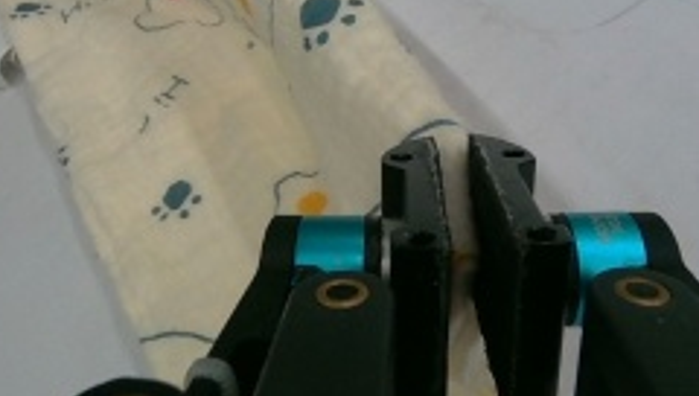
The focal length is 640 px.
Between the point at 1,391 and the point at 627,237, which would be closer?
the point at 627,237

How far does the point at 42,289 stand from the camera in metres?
0.21

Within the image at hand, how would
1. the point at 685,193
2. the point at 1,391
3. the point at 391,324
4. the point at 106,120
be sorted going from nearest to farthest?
the point at 391,324, the point at 685,193, the point at 1,391, the point at 106,120

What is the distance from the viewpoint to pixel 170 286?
189 millimetres

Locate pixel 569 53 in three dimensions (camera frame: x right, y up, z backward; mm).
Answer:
(65, 43, -183)

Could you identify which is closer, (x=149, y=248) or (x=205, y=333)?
(x=205, y=333)

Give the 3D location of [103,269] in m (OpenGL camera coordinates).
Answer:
(-0.078, -0.023, -0.208)

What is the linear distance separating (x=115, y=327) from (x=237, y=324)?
0.433 feet

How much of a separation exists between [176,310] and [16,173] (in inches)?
4.40

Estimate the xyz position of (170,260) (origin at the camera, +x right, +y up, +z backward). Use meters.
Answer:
(-0.053, -0.019, -0.194)

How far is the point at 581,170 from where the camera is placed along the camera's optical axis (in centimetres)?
16.2

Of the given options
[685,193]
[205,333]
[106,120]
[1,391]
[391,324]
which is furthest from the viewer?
[106,120]

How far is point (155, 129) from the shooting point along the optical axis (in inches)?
8.86

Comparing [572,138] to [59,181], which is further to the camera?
[59,181]

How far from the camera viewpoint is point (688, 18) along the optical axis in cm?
17.3

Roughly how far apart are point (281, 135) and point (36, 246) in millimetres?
96

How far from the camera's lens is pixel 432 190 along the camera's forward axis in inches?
3.54

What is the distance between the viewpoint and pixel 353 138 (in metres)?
0.15

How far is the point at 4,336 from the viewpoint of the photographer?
20.9 centimetres

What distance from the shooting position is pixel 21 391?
0.20 m

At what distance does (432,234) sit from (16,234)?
20.0 centimetres

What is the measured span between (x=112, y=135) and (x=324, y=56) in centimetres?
10.7

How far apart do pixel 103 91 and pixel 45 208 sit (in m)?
0.05
